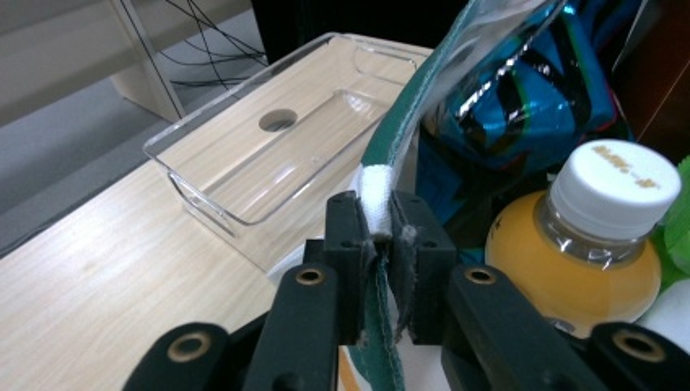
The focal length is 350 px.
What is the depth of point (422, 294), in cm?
7.9
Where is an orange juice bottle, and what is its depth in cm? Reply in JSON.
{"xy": [568, 246], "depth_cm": 12.5}
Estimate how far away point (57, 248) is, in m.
0.337
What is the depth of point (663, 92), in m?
0.176
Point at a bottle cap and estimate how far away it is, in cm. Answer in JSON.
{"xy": [614, 191], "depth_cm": 10.6}
